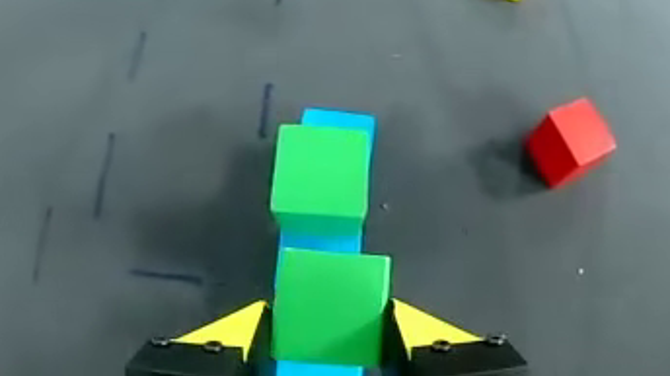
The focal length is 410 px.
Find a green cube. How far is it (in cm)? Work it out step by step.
Pixel: (332, 297)
Opposite edges: (275, 303), (382, 312)
Size in pixels = sqrt((382 - 275)^2 + (312 - 303)^2) = 107 px
Physical size: about 2.7 cm
Depth = focal length * physical size / size in pixels = 410 * 2.7 / 107 = 10.3 cm
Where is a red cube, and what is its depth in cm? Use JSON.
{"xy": [569, 141], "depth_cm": 16.5}
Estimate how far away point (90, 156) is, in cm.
19.7
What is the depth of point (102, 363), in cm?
15.2
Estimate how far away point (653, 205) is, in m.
0.181
